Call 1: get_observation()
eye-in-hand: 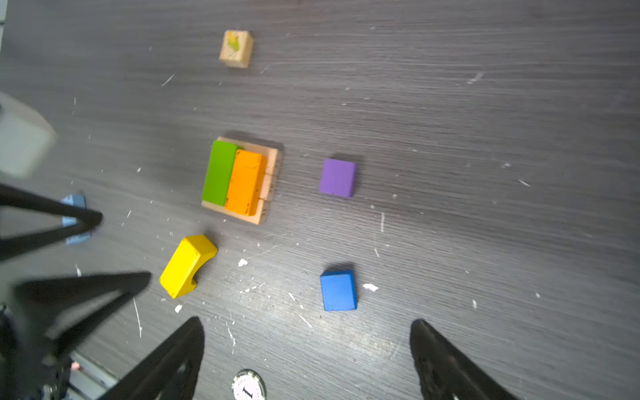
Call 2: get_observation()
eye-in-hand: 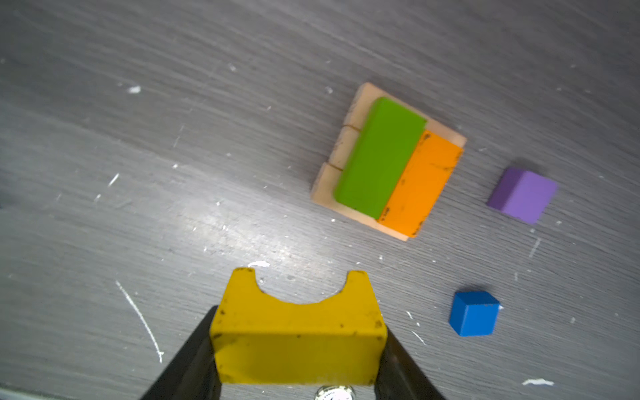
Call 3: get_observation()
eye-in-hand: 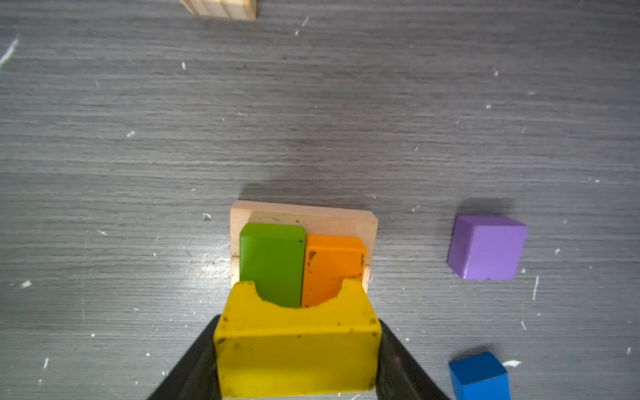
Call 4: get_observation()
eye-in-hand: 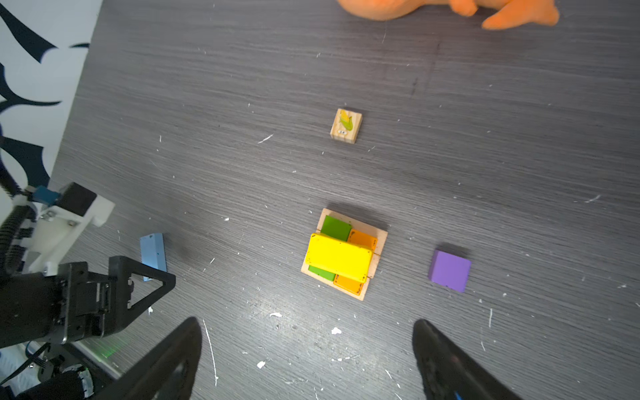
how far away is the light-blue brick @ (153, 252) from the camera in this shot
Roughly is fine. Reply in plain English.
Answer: The distance from the camera to the light-blue brick @ (153, 252) is 33 cm.
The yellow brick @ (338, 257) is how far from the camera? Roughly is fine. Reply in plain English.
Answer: The z-distance from the camera to the yellow brick @ (338, 257) is 21 cm.
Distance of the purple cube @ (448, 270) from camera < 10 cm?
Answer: no
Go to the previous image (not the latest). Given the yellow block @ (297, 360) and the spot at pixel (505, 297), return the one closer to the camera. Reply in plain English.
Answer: Between the yellow block @ (297, 360) and the spot at pixel (505, 297), the one more in the foreground is the yellow block @ (297, 360).
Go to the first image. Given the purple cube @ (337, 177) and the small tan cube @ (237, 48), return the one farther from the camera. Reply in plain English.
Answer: When the purple cube @ (337, 177) and the small tan cube @ (237, 48) are compared by camera distance, the farther is the small tan cube.
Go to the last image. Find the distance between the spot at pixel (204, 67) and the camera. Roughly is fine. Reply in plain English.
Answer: Relative to the camera, the spot at pixel (204, 67) sits at a depth of 35 cm.
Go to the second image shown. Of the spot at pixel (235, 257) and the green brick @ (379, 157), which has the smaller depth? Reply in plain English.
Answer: Of the green brick @ (379, 157) and the spot at pixel (235, 257), the one nearer the lens is the green brick @ (379, 157).
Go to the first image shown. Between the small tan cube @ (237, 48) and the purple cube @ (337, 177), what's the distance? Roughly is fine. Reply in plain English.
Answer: The direct distance between the small tan cube @ (237, 48) and the purple cube @ (337, 177) works out to 18 cm.
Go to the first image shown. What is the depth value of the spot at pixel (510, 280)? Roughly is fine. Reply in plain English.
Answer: Along the camera's viewing axis, the spot at pixel (510, 280) is 18 cm out.
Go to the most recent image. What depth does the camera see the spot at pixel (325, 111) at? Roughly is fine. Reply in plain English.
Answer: The z-distance from the camera to the spot at pixel (325, 111) is 29 cm.
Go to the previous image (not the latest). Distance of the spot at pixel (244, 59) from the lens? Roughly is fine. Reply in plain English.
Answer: Seen from the camera, the spot at pixel (244, 59) lies at a depth of 11 cm.
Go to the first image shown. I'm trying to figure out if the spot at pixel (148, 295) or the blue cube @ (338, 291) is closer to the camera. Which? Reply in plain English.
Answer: Comparing how far the spot at pixel (148, 295) and the blue cube @ (338, 291) are from the camera, the nearer is the blue cube @ (338, 291).
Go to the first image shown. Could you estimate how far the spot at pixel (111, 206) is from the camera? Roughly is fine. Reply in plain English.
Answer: The depth at the spot at pixel (111, 206) is 32 cm.
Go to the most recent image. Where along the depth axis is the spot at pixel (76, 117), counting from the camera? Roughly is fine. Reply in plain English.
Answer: The depth at the spot at pixel (76, 117) is 43 cm.
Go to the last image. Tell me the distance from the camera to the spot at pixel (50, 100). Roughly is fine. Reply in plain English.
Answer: The range from the camera to the spot at pixel (50, 100) is 45 cm.
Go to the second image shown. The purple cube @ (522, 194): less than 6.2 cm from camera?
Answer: no
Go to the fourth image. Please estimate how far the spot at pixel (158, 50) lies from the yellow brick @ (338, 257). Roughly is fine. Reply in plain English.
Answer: The distance separating the spot at pixel (158, 50) and the yellow brick @ (338, 257) is roughly 44 cm.
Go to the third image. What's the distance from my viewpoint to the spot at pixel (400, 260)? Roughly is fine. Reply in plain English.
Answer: The distance between the camera and the spot at pixel (400, 260) comes out to 14 cm.
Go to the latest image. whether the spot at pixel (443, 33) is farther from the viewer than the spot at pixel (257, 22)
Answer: no
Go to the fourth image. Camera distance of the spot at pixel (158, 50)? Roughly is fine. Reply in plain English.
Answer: The camera is separated from the spot at pixel (158, 50) by 38 cm.
